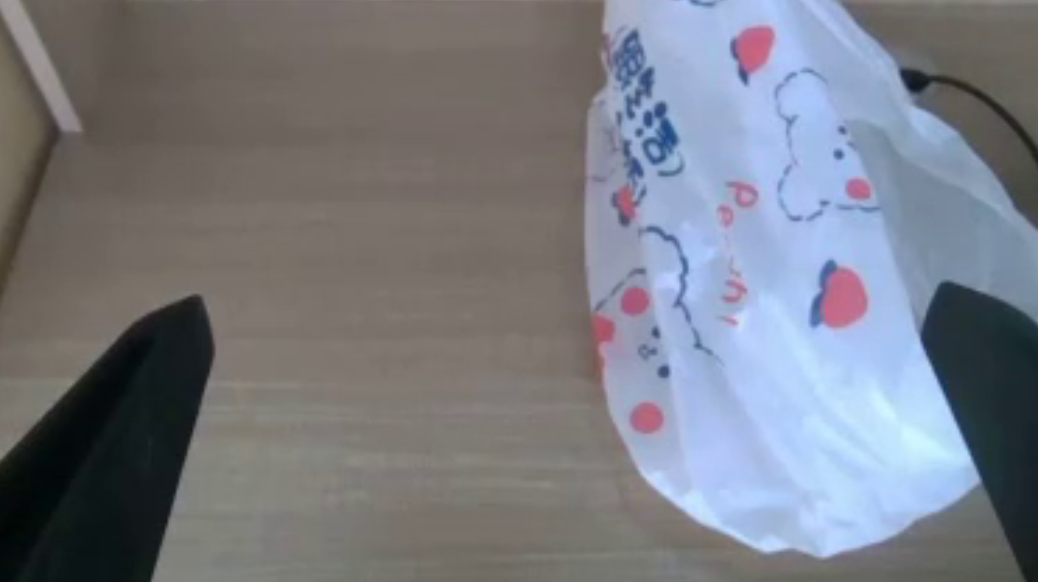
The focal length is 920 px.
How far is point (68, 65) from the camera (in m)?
0.587
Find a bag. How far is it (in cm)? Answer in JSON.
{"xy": [793, 202], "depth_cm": 40.8}
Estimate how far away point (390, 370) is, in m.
0.510
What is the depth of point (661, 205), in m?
0.459
